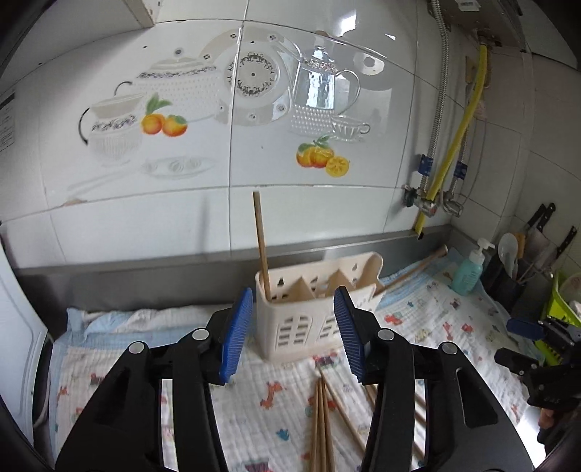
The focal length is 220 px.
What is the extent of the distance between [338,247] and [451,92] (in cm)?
48.2

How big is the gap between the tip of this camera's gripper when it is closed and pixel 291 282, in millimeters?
174

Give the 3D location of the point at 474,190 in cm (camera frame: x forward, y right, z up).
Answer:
(49.8, 54.3, 13.3)

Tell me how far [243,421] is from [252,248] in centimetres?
27.6

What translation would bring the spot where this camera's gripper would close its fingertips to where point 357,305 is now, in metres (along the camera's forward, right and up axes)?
(0.157, 0.089, -0.061)

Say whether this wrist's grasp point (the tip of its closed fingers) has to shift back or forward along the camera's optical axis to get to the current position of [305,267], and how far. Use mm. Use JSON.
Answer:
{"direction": "forward", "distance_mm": 171}

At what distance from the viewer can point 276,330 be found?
0.855 ft

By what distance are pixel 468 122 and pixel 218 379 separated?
556 mm

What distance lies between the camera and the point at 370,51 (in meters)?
0.266

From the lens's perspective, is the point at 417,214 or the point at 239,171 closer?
the point at 239,171

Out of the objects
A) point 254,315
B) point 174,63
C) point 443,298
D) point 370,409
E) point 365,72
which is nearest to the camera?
point 174,63

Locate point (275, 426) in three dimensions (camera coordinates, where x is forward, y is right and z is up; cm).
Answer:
(21.1, -2.3, -24.9)

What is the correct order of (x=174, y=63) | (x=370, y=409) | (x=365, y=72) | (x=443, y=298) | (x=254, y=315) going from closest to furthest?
(x=174, y=63) < (x=370, y=409) < (x=365, y=72) < (x=254, y=315) < (x=443, y=298)

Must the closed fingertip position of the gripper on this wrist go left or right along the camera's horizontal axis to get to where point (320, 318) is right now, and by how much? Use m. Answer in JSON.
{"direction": "right", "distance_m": 0.034}

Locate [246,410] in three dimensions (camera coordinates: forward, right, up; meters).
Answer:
(0.227, -0.062, -0.234)

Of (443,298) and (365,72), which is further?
(443,298)

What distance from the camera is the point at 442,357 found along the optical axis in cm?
5.9

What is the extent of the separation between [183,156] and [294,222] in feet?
0.687

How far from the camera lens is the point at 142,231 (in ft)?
0.942

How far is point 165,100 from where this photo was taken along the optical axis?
21.5 cm

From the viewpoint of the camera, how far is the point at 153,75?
0.621 ft

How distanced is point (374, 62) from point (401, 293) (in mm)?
485

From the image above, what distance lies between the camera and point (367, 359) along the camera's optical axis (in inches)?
2.76

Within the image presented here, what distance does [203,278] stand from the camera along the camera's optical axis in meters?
0.335

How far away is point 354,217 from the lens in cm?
42.8

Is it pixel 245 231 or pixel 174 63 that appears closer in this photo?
pixel 174 63

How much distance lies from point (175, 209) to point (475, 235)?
75.5 cm
